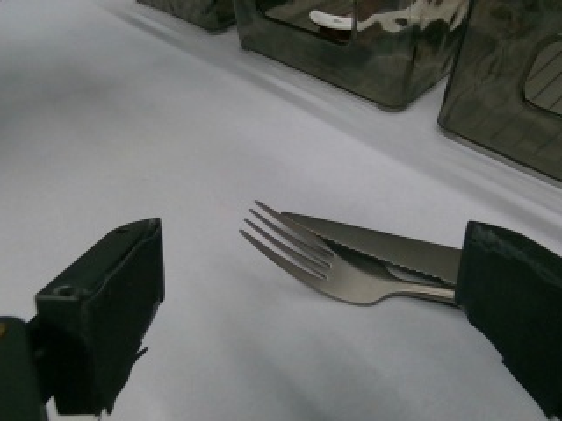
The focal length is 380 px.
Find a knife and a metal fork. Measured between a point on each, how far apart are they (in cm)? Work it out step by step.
Knife: at (425, 258), depth ~ 15.0 cm
Metal fork: at (345, 276), depth ~ 15.3 cm
Difference across the image ~ 3.2 cm
Depth difference = 15.3 - 15.0 = 0.3 cm
Total distance = sqrt(difference across the image**2 + depth difference**2) = sqrt(3.2**2 + 0.3**2) = 3.2 cm
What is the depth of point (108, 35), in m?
0.35
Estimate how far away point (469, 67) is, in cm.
17.4
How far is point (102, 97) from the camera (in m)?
0.28
